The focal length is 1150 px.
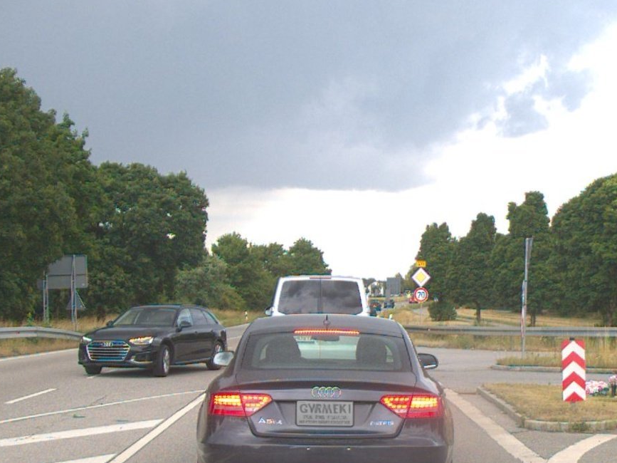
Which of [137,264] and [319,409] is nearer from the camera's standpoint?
[319,409]

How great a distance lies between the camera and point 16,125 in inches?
1616

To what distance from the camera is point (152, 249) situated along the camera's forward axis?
74.5 meters

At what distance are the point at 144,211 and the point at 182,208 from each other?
3.23 m

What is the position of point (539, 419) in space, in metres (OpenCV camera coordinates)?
(2.91, 2.25, 14.26)

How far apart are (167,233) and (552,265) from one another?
79.3 ft

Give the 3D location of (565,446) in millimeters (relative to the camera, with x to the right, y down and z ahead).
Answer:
(2754, 2197, 12129)

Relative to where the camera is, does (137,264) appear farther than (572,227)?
Yes

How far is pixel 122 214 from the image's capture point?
73.8 meters

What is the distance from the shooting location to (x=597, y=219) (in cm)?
6755

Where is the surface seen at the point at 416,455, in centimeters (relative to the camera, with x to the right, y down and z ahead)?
(69, 137, 728)

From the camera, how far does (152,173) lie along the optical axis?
75.7 metres

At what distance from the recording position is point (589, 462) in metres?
10.9

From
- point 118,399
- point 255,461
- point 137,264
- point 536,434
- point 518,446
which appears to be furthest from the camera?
point 137,264

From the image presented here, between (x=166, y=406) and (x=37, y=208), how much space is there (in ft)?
82.9

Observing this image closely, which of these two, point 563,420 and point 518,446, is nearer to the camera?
point 518,446

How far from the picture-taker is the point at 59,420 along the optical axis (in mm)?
14726

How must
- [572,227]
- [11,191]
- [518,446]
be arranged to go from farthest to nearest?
[572,227] > [11,191] > [518,446]

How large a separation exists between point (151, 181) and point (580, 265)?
91.4 feet

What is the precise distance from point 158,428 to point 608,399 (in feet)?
23.4

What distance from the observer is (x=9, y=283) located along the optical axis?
4963 cm

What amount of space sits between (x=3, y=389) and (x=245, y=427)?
13.3 meters

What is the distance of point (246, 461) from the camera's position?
23.8 feet
